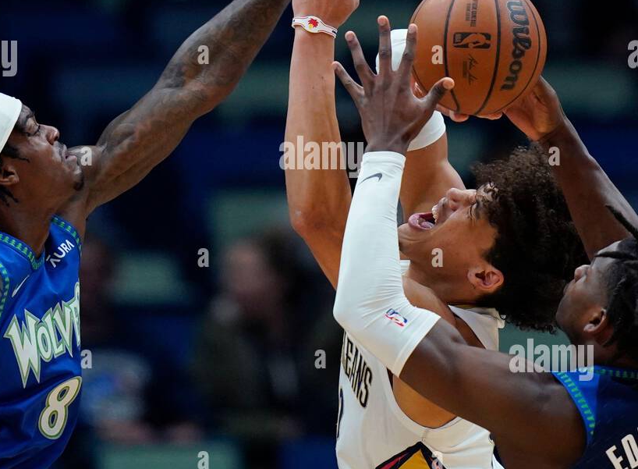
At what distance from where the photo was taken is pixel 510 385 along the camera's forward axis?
10.1 feet

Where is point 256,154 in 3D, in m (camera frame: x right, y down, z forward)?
(-0.32, -0.41, 7.14)

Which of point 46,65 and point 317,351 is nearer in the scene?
point 317,351

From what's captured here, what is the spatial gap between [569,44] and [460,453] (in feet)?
14.9

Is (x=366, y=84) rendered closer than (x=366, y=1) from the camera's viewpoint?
Yes

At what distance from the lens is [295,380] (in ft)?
20.3

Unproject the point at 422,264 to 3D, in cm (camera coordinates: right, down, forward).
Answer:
(28, 8, 377)

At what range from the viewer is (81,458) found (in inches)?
235

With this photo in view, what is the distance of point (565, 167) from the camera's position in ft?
12.2

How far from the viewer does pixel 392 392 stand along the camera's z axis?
3638mm

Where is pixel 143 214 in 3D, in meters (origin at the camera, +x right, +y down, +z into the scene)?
(-0.88, -0.10, 7.07)

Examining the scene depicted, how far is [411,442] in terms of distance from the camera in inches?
146

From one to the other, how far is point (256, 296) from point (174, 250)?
853 millimetres

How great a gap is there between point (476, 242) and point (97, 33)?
4.39 m

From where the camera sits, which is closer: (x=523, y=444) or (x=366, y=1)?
(x=523, y=444)

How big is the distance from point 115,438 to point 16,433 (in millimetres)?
2441

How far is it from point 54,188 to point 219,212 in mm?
3220

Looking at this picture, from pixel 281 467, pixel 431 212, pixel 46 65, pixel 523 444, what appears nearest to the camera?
pixel 523 444

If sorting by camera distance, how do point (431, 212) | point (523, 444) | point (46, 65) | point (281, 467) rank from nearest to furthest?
point (523, 444)
point (431, 212)
point (281, 467)
point (46, 65)

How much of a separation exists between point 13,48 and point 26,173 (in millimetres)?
3719

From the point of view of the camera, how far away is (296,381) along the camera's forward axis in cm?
617

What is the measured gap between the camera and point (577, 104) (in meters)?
7.64

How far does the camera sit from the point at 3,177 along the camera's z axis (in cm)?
371
